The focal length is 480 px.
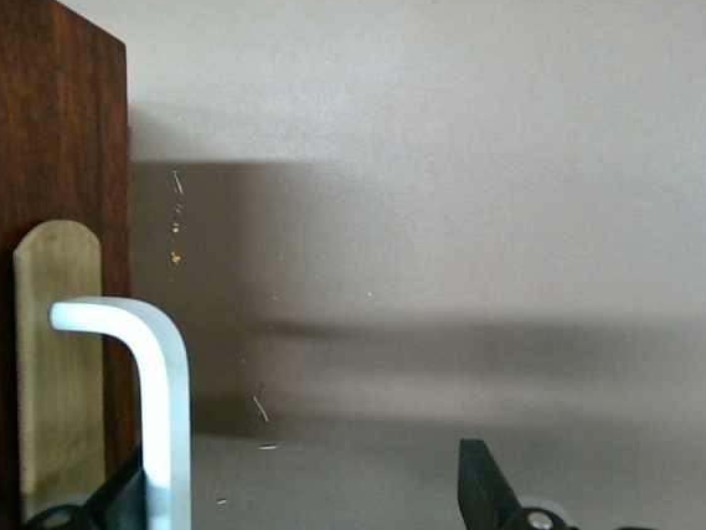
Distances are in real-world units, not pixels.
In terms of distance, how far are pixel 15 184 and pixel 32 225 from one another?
1.2 centimetres

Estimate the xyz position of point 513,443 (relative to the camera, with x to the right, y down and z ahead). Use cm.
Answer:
(8.9, 9.9, 26.6)

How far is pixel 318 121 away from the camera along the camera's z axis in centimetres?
26.3

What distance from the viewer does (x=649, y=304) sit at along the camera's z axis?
250 mm

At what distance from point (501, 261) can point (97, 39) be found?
0.674 ft

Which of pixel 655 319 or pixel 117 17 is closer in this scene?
pixel 655 319

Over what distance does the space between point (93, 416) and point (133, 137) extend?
18.7 cm

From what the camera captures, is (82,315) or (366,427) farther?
(366,427)

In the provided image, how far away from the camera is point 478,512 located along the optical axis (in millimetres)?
126

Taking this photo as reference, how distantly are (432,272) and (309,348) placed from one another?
0.08 metres

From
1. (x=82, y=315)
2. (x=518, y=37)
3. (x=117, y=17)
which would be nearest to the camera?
(x=82, y=315)

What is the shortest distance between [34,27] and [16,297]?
74 millimetres

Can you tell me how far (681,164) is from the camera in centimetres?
24.3

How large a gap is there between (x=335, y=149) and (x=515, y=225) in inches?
4.13

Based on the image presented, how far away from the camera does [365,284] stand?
0.27m

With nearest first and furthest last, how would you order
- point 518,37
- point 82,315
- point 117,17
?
point 82,315
point 518,37
point 117,17

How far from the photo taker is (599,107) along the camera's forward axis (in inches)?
9.64

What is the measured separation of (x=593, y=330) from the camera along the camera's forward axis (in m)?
0.26

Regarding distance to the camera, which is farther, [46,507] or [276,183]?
[276,183]

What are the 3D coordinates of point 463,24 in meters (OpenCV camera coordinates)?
(0.057, -0.125, 0.250)

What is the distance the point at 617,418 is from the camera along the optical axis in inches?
10.14

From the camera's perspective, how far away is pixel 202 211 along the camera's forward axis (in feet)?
0.91

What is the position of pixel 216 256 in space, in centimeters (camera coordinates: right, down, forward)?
(-7.9, -0.5, 27.7)
